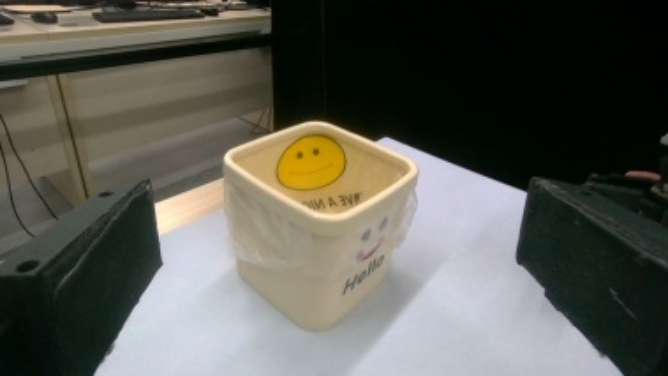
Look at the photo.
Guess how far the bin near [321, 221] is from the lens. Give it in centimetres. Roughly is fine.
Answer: 30
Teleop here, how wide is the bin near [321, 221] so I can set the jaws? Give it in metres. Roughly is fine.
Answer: 0.20
